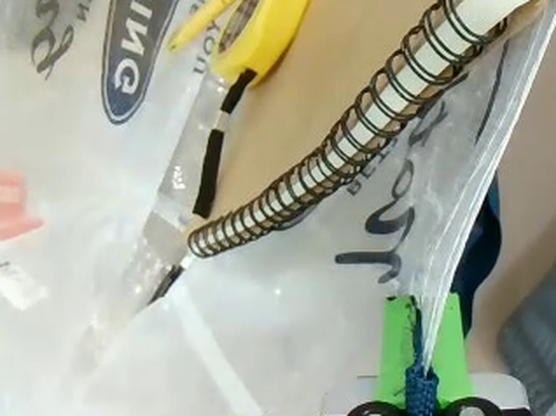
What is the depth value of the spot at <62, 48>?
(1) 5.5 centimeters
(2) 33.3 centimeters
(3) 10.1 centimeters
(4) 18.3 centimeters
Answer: 2
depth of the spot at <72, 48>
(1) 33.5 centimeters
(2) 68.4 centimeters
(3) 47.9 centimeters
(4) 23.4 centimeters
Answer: 1
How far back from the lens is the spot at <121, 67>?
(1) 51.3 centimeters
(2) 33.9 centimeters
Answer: 2
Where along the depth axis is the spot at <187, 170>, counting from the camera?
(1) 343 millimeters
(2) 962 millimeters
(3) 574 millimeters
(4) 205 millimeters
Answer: 1
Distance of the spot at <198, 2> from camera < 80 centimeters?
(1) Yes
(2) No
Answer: 1
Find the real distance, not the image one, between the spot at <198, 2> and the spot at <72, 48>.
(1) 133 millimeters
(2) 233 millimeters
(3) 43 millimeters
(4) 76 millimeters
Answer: 4
